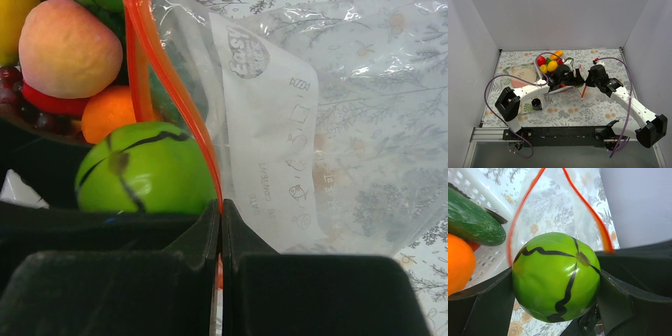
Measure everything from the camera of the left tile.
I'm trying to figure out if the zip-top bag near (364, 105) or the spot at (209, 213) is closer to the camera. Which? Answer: spot at (209, 213)
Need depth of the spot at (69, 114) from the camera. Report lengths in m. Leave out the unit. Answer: 0.290
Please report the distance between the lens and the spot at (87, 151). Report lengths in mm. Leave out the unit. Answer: 177
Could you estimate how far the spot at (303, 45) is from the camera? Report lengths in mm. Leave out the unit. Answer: 303
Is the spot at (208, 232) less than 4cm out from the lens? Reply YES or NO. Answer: NO
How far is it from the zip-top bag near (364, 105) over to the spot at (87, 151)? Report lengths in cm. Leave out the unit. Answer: 26.8
